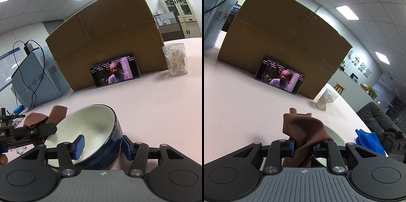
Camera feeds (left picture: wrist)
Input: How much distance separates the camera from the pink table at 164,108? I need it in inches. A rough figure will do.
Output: 7
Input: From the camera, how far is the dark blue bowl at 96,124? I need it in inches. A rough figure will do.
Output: 6
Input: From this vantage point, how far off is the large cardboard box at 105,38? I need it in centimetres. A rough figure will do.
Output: 33
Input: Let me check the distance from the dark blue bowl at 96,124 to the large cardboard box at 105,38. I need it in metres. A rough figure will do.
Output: 0.29
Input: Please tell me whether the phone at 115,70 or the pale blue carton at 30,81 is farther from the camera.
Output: pale blue carton
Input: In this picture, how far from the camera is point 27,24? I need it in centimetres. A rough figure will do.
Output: 243
